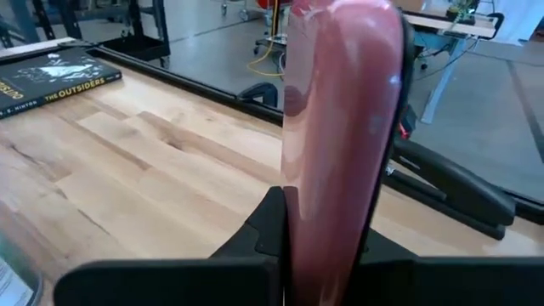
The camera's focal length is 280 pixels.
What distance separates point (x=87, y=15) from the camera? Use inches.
113.8 inches
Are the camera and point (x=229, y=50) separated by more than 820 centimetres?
No
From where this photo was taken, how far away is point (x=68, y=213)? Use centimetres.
29.2 centimetres
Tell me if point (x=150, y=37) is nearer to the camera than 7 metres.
Yes
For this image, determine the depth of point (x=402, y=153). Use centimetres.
33.3 centimetres
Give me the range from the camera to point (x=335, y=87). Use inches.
1.7 inches
